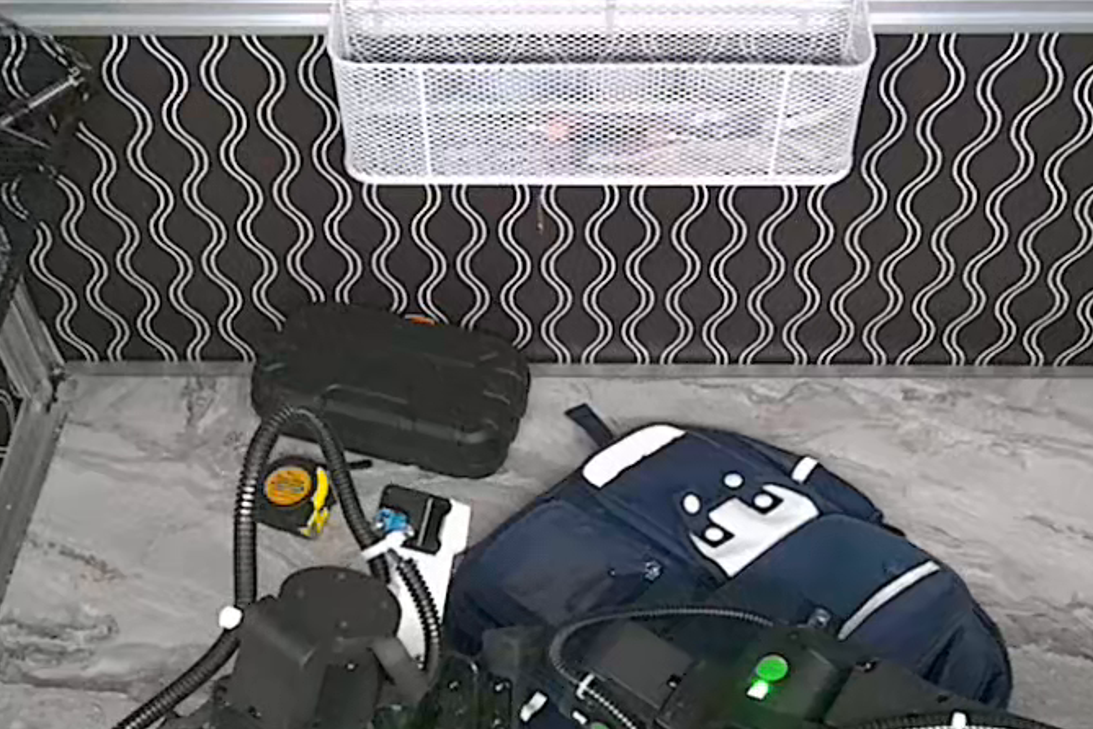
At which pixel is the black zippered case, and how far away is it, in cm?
(448, 394), 112.6 cm
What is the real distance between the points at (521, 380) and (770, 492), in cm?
27.6
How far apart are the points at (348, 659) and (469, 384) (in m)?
0.618
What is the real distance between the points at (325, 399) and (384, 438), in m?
0.066
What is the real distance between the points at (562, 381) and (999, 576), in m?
0.453
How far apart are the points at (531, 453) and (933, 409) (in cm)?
40.1
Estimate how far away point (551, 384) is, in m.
1.219
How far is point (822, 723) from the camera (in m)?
0.552
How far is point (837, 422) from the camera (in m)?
1.189
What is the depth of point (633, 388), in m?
1.219
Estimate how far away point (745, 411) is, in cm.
120.0
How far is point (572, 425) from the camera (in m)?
1.188
